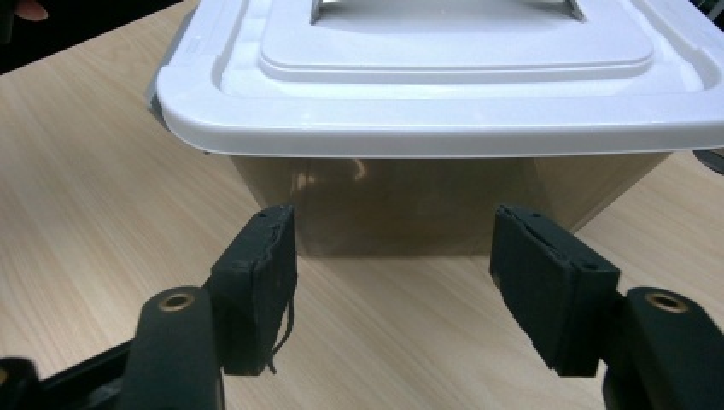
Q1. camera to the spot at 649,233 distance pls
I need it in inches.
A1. The camera is 10.0 in from the spot at 649,233.

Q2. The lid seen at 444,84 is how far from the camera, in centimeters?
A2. The lid seen at 444,84 sits about 15.7 cm away.

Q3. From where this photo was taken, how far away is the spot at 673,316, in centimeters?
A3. About 6.1 cm.

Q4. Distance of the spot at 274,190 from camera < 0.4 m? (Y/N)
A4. Y

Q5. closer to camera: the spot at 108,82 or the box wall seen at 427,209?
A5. That's the box wall seen at 427,209.

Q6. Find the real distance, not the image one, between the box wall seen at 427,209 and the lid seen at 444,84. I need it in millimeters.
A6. It comes to 66 mm.

